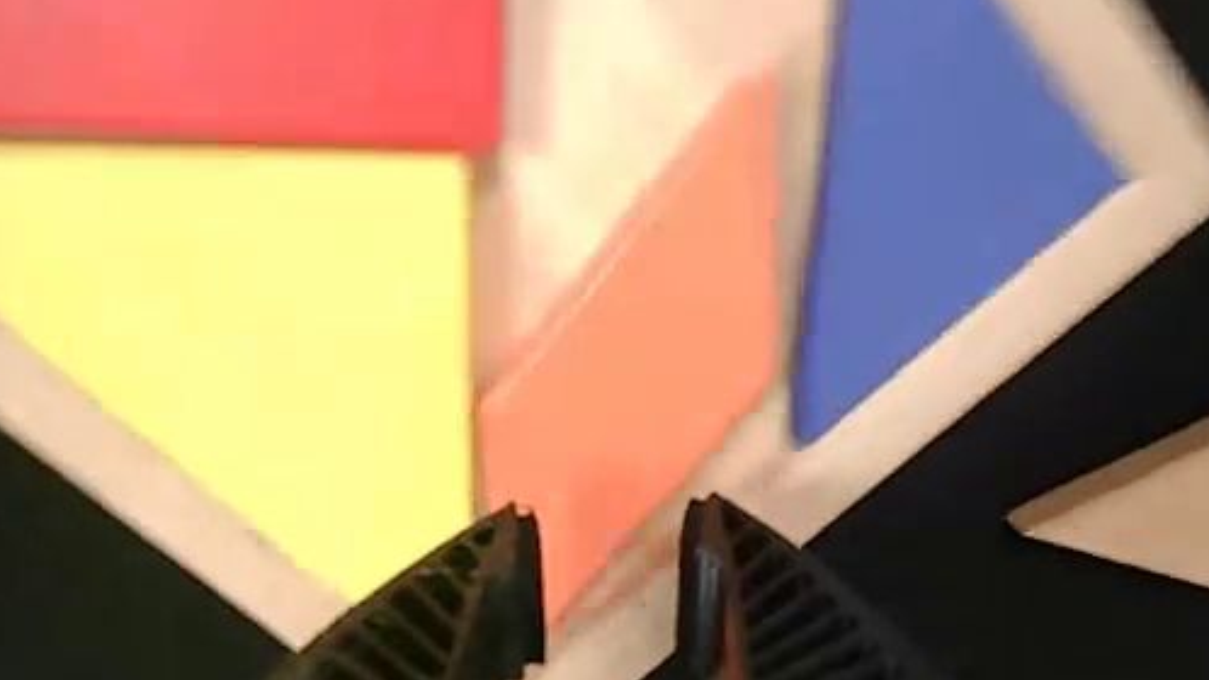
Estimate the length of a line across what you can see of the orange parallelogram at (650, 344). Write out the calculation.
Physical size ≈ 2.7 cm
Edges: (577, 284), (740, 418)
Size in pixels = √((740 - 577)² + (418 - 284)²) = 211 px
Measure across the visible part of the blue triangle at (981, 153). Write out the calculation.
Physical size ≈ 3.6 cm
Edges: (826, 135), (1120, 170)
Size in pixels = √((1120 - 826)² + (170 - 135)²) = 296 px
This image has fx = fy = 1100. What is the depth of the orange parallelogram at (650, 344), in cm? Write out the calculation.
Depth = focal length · physical size / size in pixels = 1100 · 2.7 / 211 = 14.1 cm
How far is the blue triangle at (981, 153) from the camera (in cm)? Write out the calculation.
Depth = focal length · physical size / size in pixels = 1100 · 3.6 / 296 = 13.4 cm
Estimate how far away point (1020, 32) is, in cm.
12.6
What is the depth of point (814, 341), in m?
0.136
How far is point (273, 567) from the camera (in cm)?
14.3
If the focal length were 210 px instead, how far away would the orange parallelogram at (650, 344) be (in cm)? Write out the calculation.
Depth = focal length · physical size / size in pixels = 210 · 2.7 / 211 = 2.7 cm
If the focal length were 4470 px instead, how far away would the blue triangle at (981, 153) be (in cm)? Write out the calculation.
Depth = focal length · physical size / size in pixels = 4470 · 3.6 / 296 = 54.4 cm
